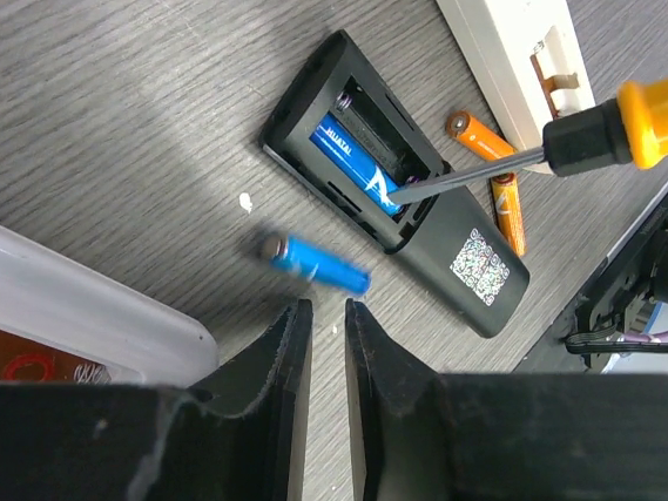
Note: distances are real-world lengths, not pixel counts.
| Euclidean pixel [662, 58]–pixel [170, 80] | 29.7 cm |
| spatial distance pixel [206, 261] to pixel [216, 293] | 1.1 cm |
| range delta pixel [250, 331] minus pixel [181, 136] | 3.1 cm |
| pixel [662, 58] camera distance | 27.3 cm |
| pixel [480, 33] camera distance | 14.7 cm |
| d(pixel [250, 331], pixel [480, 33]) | 12.0 cm |
